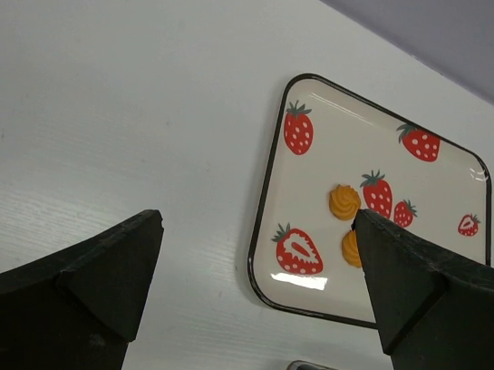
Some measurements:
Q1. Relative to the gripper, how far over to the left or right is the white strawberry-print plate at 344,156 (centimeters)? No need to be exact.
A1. right 9 centimeters

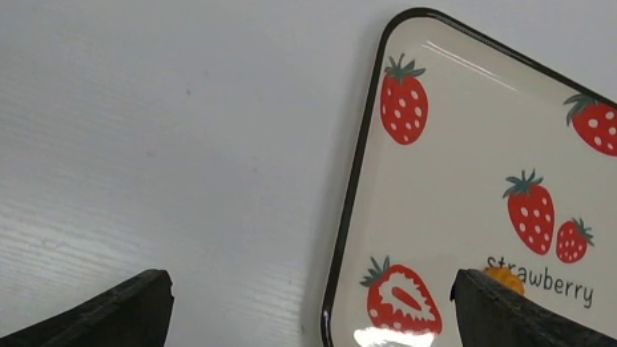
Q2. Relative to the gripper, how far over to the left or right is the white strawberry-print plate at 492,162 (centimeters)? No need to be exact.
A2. right 12 centimeters

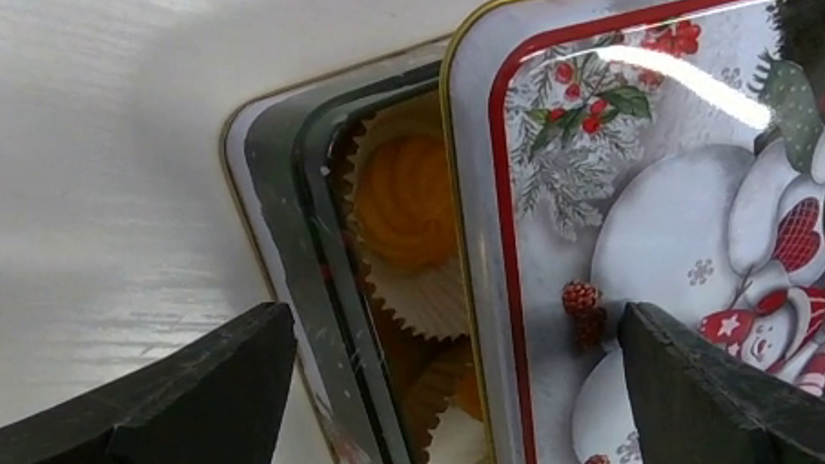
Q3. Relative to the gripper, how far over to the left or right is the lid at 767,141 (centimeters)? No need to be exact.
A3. right 6 centimeters

